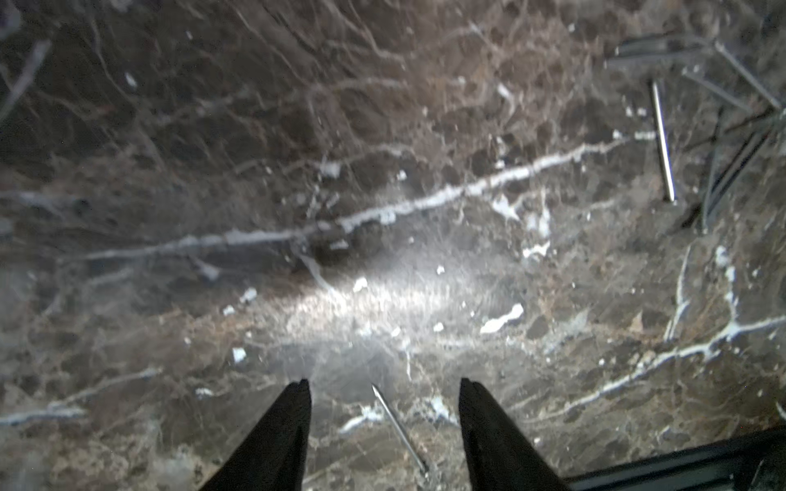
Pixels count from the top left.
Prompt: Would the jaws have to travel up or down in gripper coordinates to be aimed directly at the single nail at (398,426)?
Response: Down.

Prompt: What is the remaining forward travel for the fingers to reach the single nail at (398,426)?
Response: About 1.7 inches.

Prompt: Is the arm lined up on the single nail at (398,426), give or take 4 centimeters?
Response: No.

